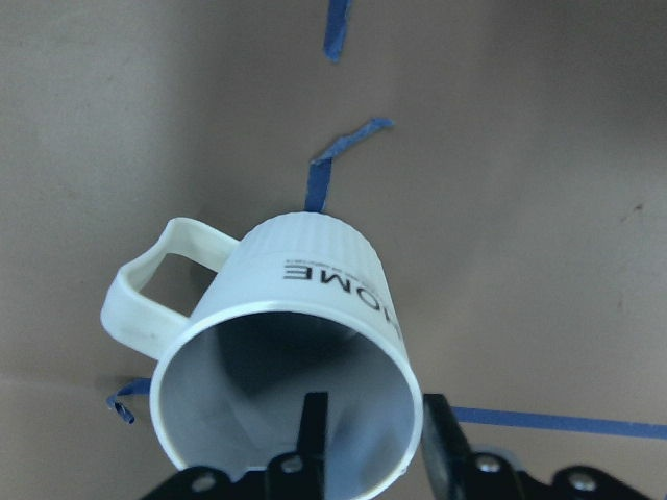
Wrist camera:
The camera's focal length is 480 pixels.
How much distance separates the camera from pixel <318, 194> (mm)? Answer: 261 millimeters.
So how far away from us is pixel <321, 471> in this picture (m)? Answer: 0.119 meters.
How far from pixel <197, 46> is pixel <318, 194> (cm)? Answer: 9.3 centimeters.
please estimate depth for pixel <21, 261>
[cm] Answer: 26.6 centimeters.
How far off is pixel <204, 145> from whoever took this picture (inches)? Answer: 9.8 inches.
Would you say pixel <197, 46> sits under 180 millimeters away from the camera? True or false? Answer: False.
